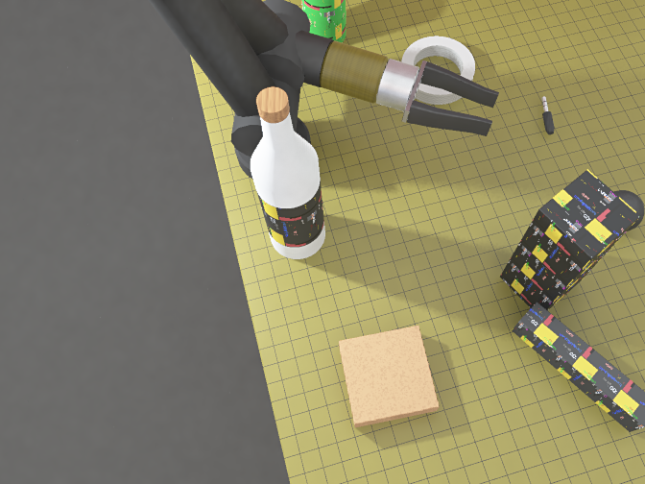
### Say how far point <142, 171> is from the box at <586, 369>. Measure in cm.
~156 cm

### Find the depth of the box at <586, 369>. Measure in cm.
74 cm or so.

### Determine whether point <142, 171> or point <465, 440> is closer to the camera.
Point <465, 440> is in front.

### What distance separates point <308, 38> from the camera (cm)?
About 80 cm.

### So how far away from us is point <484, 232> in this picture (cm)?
Its depth is about 86 cm.

